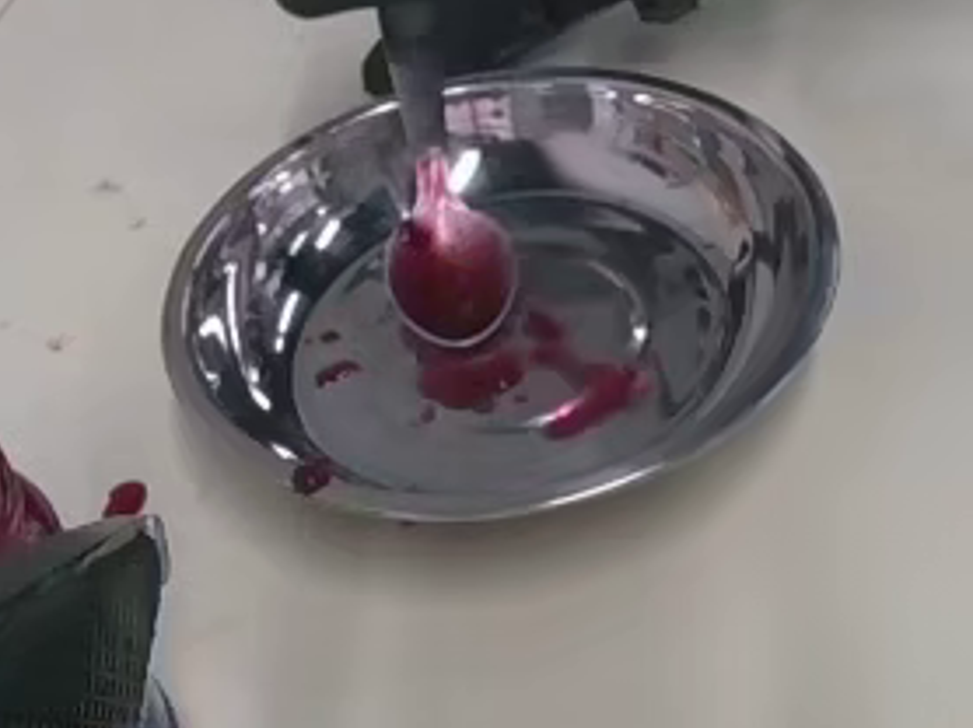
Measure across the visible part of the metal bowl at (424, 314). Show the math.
Real span ≈ 13.9 cm
Edge pixels: (174, 377), (829, 213)
Span in the image = √((829 - 174)² + (377 - 213)²) = 675 px
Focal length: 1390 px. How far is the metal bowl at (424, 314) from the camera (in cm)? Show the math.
Distance = focal length · real span / span in the image = 1390 · 13.9 / 675 = 28.6 cm
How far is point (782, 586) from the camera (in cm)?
25.4
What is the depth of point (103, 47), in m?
0.438
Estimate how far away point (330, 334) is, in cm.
31.4
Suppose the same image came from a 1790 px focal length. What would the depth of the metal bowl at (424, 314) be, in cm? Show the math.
Distance = focal length · real span / span in the image = 1790 · 13.9 / 675 = 36.9 cm
